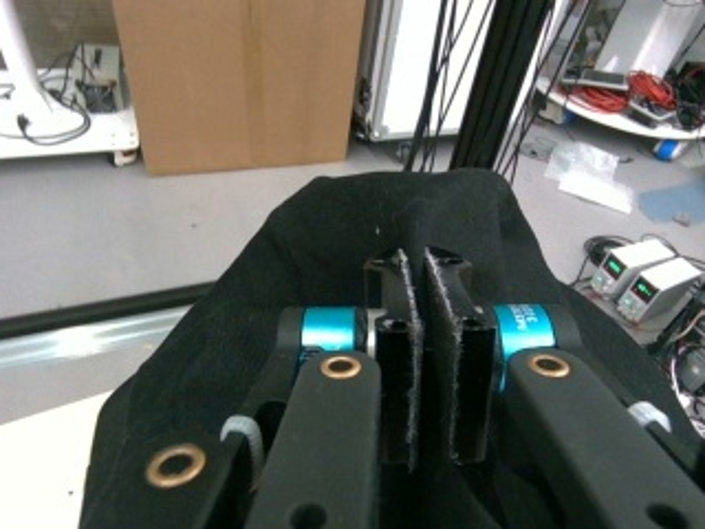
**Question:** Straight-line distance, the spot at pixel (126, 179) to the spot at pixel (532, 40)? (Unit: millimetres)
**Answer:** 1368 millimetres.

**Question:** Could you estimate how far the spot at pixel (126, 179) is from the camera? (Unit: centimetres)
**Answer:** 167.9 centimetres.

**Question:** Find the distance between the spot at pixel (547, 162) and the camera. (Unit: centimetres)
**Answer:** 212.0 centimetres.

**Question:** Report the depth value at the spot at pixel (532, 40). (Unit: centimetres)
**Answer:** 95.4 centimetres.

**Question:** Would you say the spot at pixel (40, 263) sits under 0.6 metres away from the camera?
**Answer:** No.

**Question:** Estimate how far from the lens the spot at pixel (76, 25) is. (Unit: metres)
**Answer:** 1.888 metres.

